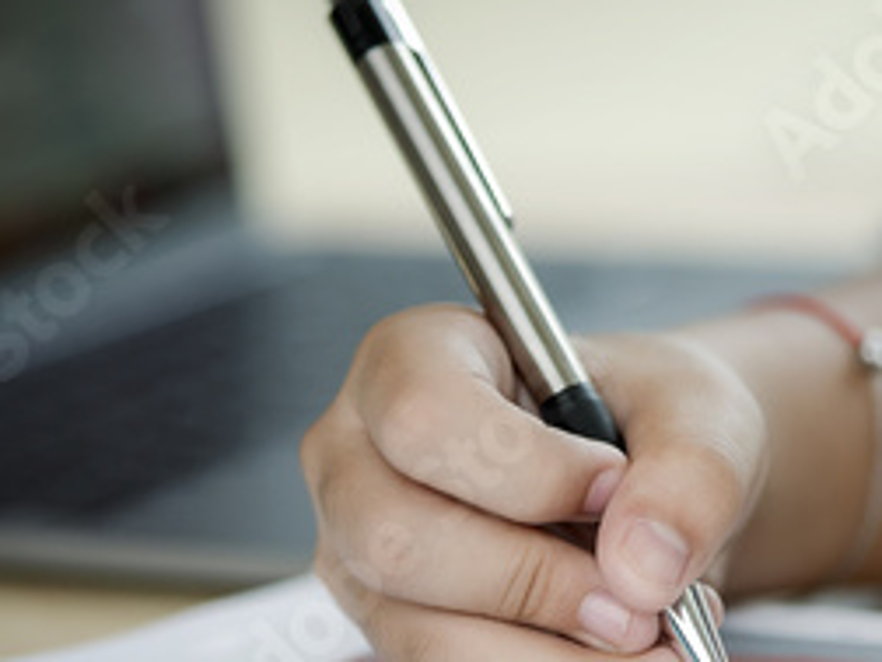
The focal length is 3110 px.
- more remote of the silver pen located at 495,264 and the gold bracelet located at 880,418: the gold bracelet
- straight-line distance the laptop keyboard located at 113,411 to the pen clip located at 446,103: 0.207 m
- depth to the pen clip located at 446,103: 0.503 m
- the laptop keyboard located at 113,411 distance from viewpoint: 0.691 m
